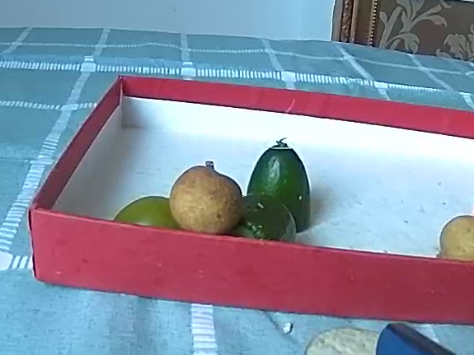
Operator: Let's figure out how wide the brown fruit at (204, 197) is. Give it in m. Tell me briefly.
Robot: Width-wise, the brown fruit at (204, 197) comes in at 0.026 metres.
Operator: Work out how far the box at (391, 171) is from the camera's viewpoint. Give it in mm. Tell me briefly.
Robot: In this image, the depth of the box at (391, 171) is roughly 357 millimetres.
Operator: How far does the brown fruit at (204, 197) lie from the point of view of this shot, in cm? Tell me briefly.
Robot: From the viewpoint of this photo, the brown fruit at (204, 197) is 21.8 centimetres away.
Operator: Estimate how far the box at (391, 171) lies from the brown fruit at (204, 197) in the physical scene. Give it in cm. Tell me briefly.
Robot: The 3D distance between the brown fruit at (204, 197) and the box at (391, 171) comes to 18.5 centimetres.
